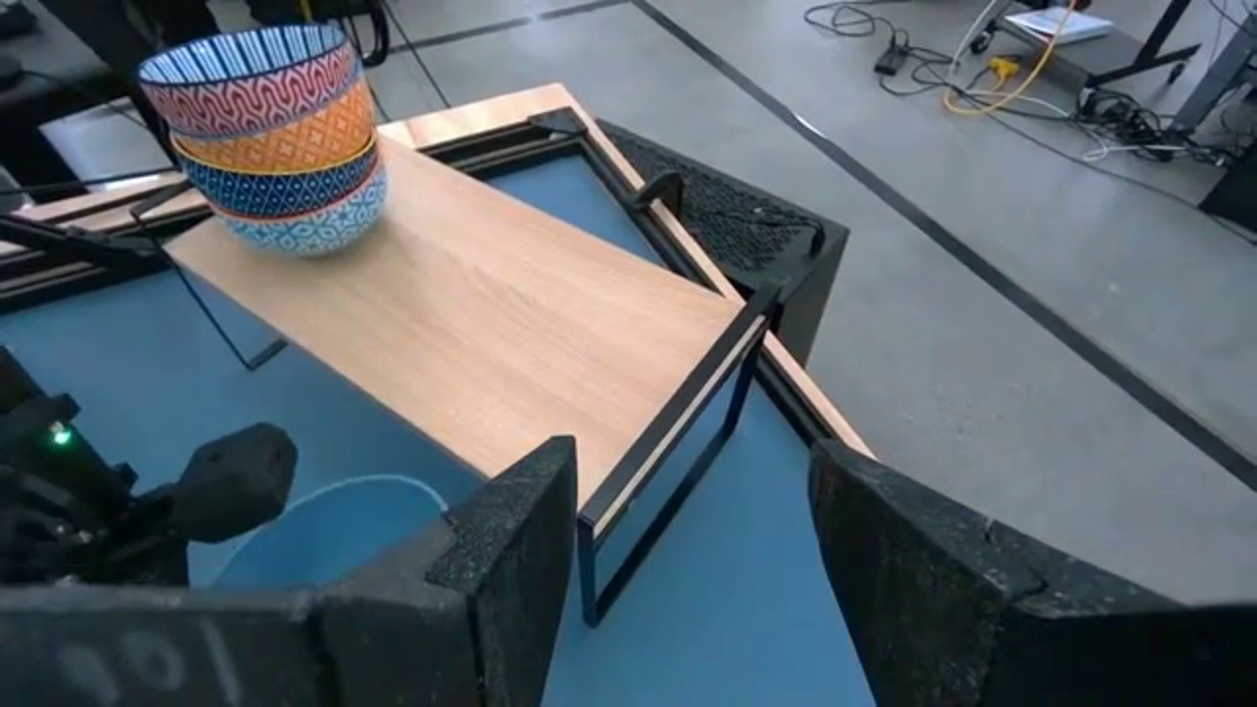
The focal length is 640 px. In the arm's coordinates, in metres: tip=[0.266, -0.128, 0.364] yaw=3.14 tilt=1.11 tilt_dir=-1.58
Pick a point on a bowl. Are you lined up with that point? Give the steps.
Bowl: at (232, 85)
Going straight down, the gripper lands: below the image
Offset right in the image: about -0.230 m
Offset up in the image: about 0.282 m
Image right, in the arm's axes = (cos(yaw), sin(yaw)) = (cos(3.14), sin(3.14)) = (-1.000, 0.002)
Image up, in the arm's axes = (-sin(yaw), cos(yaw)) = (-0.002, -1.000)
Move = offset right * image right + offset up * image up = -0.230 * (-1.000, 0.002) + 0.282 * (-0.002, -1.000) = (0.229, -0.282) m
Goal = tip + move = (0.266, -0.128) + (0.229, -0.282) = (0.495, -0.410) m
Length of the move = sqrt(0.229^2 + (-0.282)^2) = 0.363 m
Lined up (within 0.02 m)? 0.363 >= 0.02, so no
